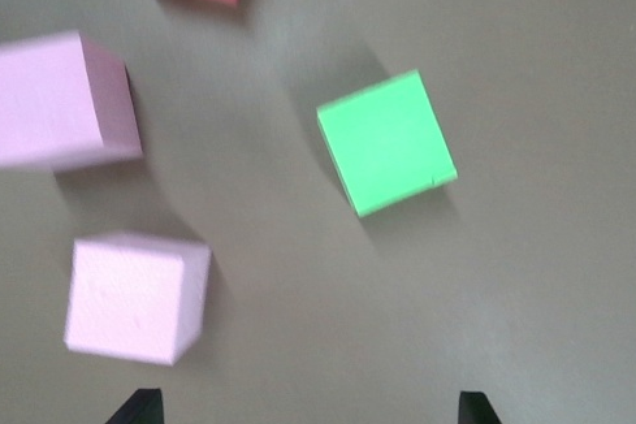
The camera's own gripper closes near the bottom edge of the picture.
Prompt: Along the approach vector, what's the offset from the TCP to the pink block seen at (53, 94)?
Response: 12 centimetres ahead.

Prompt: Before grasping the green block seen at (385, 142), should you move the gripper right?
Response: yes

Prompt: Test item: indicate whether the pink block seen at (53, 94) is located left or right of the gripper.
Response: From what I can see, left.

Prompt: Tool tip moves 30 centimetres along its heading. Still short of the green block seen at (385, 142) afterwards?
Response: no

